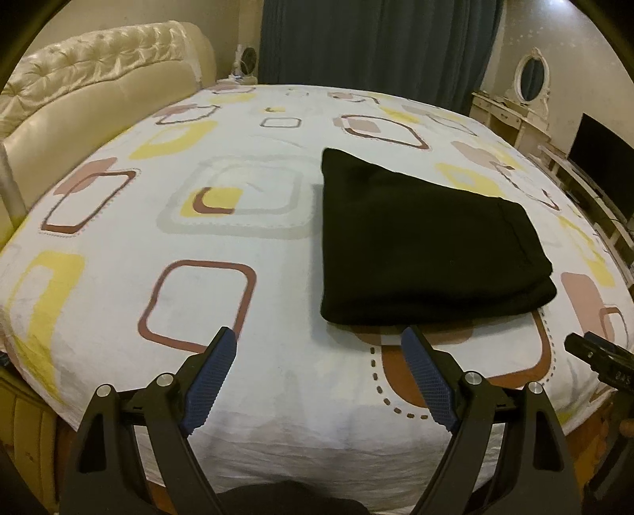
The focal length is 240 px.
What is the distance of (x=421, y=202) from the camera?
0.254m

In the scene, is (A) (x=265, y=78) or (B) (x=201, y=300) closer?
(B) (x=201, y=300)

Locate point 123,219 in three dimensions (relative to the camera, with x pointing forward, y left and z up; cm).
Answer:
(27.4, 29.5, 7.0)

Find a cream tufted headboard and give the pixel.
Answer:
[91,87]

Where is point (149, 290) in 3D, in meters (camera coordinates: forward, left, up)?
(0.203, 0.173, -0.025)

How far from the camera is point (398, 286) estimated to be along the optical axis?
18.3cm

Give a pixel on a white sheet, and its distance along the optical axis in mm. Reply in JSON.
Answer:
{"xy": [198, 246], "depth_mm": 247}

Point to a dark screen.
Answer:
[602,147]

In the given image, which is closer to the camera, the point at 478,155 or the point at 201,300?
the point at 201,300

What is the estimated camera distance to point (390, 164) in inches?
16.79

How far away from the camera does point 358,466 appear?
12.1 centimetres

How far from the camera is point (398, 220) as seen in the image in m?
0.234

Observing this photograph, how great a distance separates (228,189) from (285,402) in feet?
0.969

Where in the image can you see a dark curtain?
(377,44)

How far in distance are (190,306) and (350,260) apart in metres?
0.149

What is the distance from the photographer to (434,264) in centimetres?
20.1

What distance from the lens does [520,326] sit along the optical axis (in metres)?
0.202

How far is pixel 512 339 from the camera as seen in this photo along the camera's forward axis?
0.191 metres

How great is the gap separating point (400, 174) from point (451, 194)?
0.235 feet

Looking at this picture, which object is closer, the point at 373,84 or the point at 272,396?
the point at 272,396

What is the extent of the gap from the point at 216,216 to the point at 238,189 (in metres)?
0.066

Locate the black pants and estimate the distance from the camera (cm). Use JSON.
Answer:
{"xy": [420, 242], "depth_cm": 21.9}
